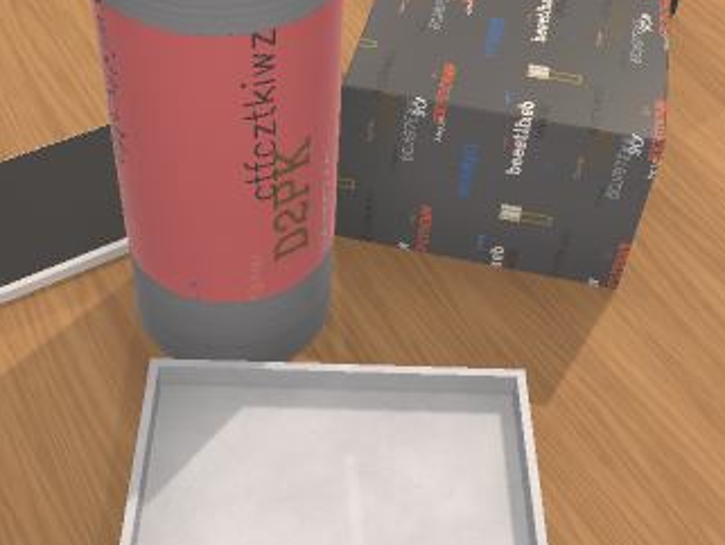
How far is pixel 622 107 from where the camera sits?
1.316 feet

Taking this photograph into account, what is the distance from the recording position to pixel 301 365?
0.394 m

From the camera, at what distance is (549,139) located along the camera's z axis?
1.307ft

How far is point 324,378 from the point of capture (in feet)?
1.299

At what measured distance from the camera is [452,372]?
15.56 inches

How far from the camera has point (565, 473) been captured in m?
0.385

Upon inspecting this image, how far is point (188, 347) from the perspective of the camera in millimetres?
400

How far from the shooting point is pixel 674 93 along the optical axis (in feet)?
1.768
